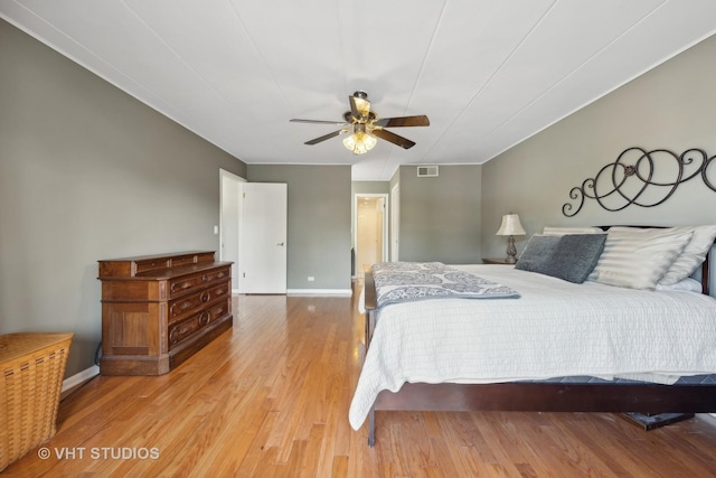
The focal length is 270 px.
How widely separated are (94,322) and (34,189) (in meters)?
1.06

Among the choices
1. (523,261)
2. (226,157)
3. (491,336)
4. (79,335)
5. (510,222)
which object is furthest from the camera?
(226,157)

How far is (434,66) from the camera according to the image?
6.57 feet

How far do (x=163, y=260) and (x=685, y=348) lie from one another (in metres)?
3.63

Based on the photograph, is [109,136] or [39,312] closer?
[39,312]

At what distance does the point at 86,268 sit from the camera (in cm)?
204

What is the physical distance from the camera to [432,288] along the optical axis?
5.06ft

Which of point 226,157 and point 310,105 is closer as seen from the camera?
point 310,105

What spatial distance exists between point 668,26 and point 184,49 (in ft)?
10.1

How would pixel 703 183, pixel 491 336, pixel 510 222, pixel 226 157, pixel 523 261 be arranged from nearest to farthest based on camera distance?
pixel 491 336 < pixel 703 183 < pixel 523 261 < pixel 510 222 < pixel 226 157

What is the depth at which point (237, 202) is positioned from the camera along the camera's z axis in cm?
473

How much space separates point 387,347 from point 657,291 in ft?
5.30

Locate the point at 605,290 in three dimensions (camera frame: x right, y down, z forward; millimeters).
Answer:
(1468, 305, 1577)

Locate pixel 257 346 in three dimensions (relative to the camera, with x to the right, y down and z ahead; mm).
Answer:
(-986, 1058, 2621)

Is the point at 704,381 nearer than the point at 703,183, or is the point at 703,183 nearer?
the point at 704,381

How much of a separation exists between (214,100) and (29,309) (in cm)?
209

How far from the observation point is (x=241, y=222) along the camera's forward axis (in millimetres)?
4699

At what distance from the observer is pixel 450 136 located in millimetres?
3443

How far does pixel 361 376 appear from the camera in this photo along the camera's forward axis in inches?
50.8

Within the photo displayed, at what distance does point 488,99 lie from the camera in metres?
2.49

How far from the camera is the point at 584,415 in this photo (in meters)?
1.65

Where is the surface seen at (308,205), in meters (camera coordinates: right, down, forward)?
(-0.91, -0.61, 4.85)

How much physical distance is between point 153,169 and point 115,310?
4.62 ft
